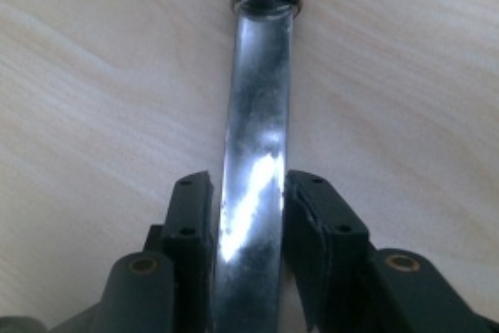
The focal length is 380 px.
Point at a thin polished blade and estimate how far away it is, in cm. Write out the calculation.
Position in the image: (242, 332)
Opposite edges: (222, 198), (281, 202)
Apparent size = sqrt((281 - 222)**2 + (202 - 198)**2) = 59 px
Actual size ~ 1.3 cm
Depth = focal length * actual size / apparent size = 380 * 1.3 / 59 = 8.4 cm
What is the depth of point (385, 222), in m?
0.11
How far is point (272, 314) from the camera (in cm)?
7.9
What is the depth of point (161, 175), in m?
0.12
